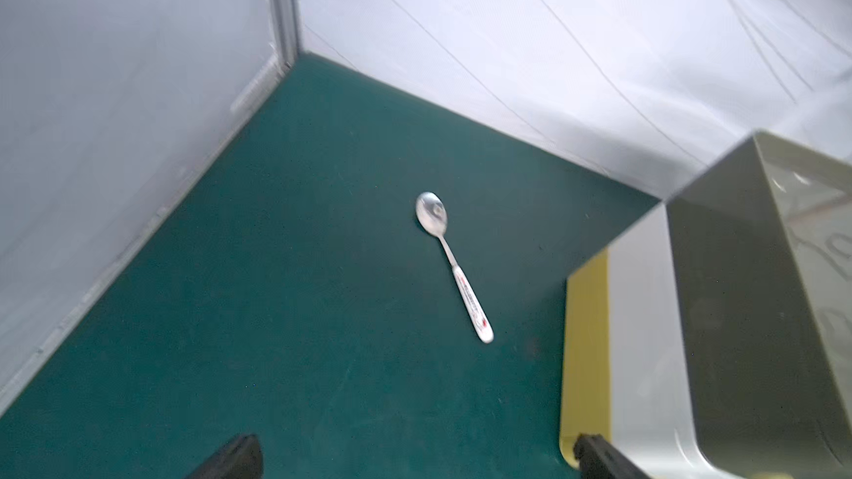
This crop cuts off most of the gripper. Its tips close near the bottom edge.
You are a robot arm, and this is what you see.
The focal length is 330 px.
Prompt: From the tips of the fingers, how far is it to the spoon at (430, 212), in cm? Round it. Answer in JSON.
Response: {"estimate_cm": 31}

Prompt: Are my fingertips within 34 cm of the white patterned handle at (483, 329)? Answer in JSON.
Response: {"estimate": true}

